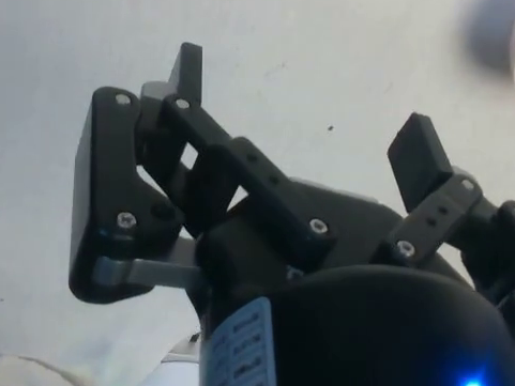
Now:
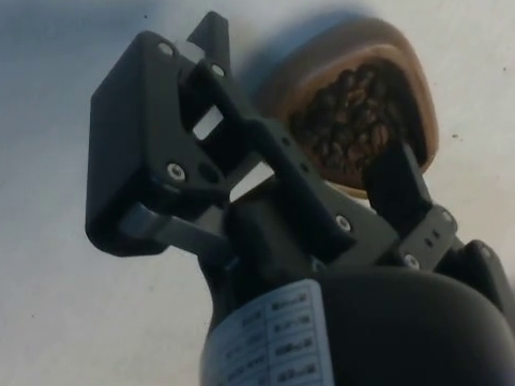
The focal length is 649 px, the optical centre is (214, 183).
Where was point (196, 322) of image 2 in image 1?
[231, 48]
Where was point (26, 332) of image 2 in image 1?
[108, 68]
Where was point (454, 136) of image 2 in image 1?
out of view
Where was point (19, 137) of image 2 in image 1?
out of view
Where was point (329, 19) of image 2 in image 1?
out of view
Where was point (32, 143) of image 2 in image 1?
out of view
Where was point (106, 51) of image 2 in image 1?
out of view
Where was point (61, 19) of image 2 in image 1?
out of view
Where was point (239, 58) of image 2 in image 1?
out of view
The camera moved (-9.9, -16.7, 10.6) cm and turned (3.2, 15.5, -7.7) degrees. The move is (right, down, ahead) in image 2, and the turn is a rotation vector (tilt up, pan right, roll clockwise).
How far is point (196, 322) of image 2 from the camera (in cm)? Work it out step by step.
Match in image 1: (231, 48)
Lens distortion: small
Corrected for the turn = (231, 48) rotated by (-3.2, -15.5, 7.7) degrees = (70, 74)
Disparity in y = 74 - 322 = -248 px
Pixels from centre = 74 - 183 = -109 px
Depth = (focal length * move down - pixels from centre * move ahead) / disparity = (649 * (-16.7) - (-109) * 10.6) / (-248) = (-10838.3 - (-1155.4)) / (-248) = -9682.9 / (-248) = 39.0 cm
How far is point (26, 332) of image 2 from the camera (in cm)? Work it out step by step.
Match in image 1: (108, 68)
Lens distortion: small
Corrected for the turn = (108, 68) rotated by (-3.2, -15.5, 7.7) degrees = (-67, 71)
Disparity in y = 71 - 332 = -261 px
Pixels from centre = 71 - 183 = -112 px
Depth = (focal length * move down - pixels from centre * move ahead) / disparity = (649 * (-16.7) - (-112) * 10.6) / (-261) = (-10838.3 - (-1187.2)) / (-261) = -9651.1 / (-261) = 37.0 cm
